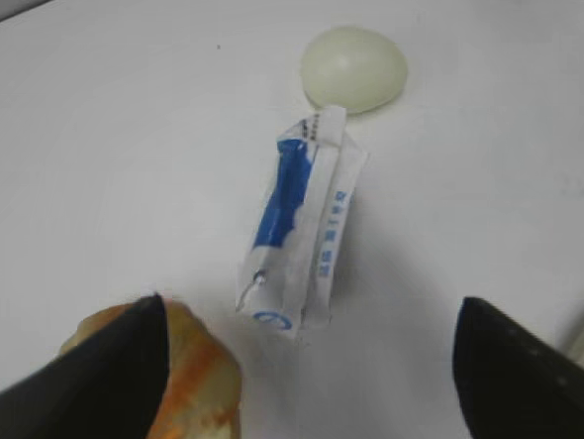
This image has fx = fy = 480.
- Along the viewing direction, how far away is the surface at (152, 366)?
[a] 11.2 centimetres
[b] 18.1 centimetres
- [a] 11.2 centimetres
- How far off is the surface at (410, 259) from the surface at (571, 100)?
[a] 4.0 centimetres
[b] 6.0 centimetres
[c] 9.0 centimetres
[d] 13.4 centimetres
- [d] 13.4 centimetres
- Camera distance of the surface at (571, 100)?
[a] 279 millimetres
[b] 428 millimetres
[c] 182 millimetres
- [a] 279 millimetres
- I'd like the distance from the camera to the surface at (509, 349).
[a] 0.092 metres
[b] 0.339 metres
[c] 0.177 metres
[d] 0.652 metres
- [a] 0.092 metres
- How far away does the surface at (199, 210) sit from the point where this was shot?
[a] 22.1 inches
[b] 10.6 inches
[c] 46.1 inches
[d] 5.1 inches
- [b] 10.6 inches
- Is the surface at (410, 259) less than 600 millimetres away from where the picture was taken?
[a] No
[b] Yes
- [b] Yes
